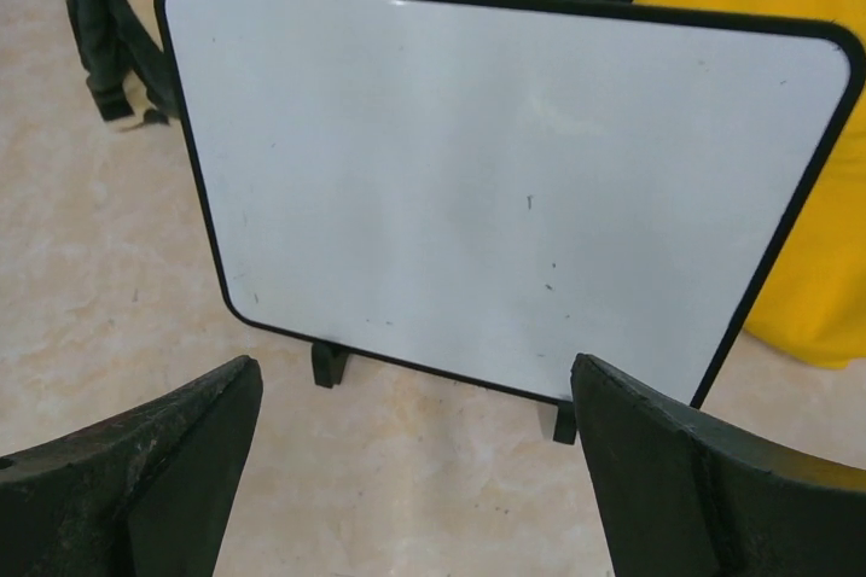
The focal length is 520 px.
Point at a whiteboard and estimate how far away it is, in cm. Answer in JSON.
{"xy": [506, 181], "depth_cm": 24.1}
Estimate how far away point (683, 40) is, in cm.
18.7
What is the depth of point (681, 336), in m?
0.258
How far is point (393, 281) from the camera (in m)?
0.296
